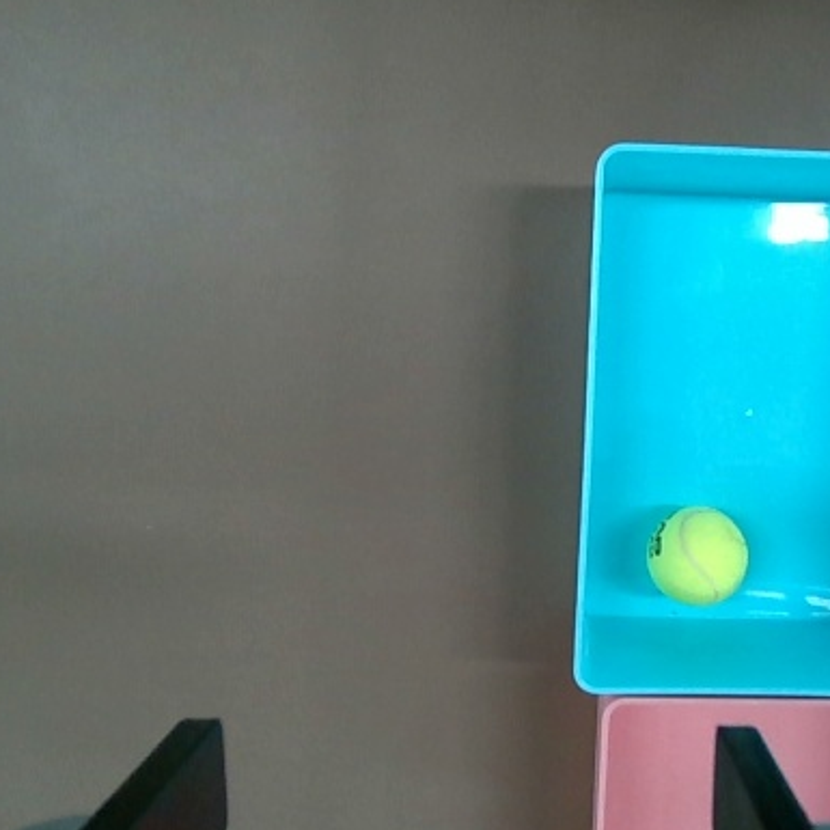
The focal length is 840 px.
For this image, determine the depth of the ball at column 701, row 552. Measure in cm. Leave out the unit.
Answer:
52.2
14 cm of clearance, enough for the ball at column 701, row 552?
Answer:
Yes.
